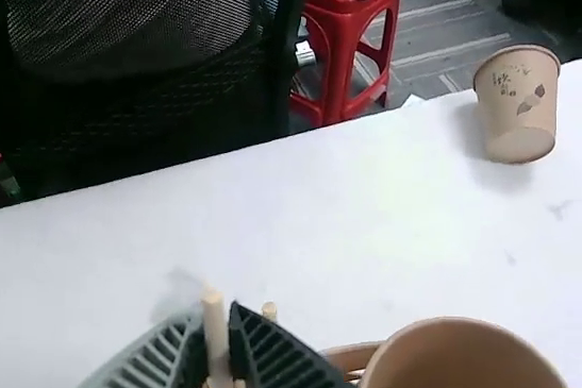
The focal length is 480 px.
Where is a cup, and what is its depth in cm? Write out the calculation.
Position in the image: (516, 80)
Endpoints: (511, 163), (518, 46)
Size in the image = sqrt((518 - 511)**2 + (163 - 46)**2) = 117 px
Actual size ~ 10.1 cm
Distance = focal length * actual size / size in the image = 480 * 10.1 / 117 = 41.4 cm
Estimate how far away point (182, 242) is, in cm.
41.1
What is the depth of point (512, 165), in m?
0.419
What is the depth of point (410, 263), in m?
0.381
